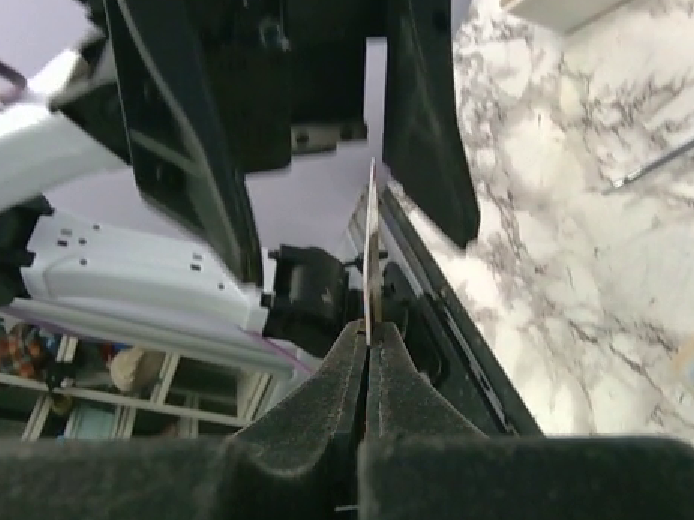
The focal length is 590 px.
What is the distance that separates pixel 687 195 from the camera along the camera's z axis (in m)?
0.313

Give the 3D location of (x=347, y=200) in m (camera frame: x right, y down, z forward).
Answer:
(0.001, -0.086, 0.842)

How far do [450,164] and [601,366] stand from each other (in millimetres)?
212

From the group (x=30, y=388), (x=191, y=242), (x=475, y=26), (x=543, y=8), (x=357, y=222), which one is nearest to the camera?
(x=543, y=8)

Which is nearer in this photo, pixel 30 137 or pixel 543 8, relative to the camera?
pixel 30 137

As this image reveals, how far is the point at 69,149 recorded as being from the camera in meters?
0.357

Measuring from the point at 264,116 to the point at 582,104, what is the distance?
0.290m

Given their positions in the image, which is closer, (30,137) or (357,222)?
(30,137)

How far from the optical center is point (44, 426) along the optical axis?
2600mm

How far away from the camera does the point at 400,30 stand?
20.4 centimetres

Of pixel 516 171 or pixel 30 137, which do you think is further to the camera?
pixel 516 171

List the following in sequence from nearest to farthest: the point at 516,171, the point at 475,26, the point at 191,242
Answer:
the point at 516,171
the point at 191,242
the point at 475,26

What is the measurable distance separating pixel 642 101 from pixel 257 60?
27.1 cm

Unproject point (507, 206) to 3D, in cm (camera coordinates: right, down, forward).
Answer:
(13.5, -4.5, 48.5)

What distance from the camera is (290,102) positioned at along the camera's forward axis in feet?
0.758

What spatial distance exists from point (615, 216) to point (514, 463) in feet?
1.215

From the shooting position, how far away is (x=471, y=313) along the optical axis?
19.30 inches

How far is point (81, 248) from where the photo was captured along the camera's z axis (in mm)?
491

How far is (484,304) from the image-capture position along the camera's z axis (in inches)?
18.75

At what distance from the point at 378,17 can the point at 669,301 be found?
21.6 centimetres

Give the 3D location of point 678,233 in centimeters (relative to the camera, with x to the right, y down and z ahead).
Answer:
(18.5, -1.5, 31.2)

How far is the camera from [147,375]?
271.2 centimetres

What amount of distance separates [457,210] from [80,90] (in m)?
0.230
